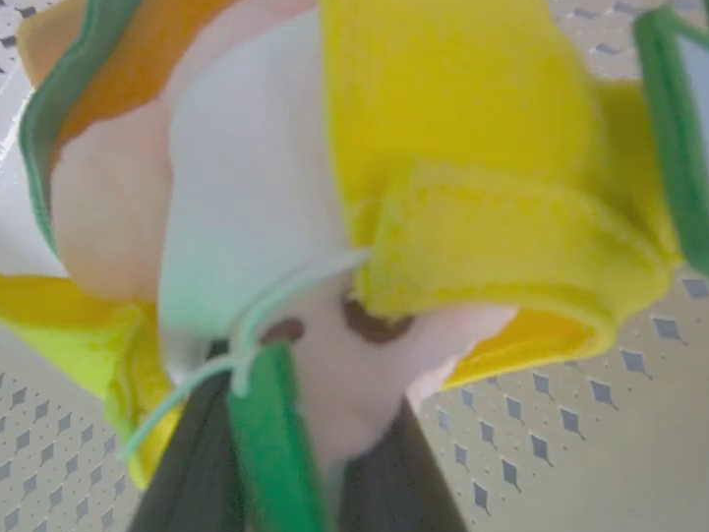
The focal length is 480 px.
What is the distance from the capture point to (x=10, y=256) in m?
0.219

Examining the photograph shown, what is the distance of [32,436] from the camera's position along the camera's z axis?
209mm

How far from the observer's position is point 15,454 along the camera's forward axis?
0.199 meters

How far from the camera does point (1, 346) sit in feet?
0.714

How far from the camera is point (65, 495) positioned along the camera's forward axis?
206 millimetres

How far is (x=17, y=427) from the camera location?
0.674 feet
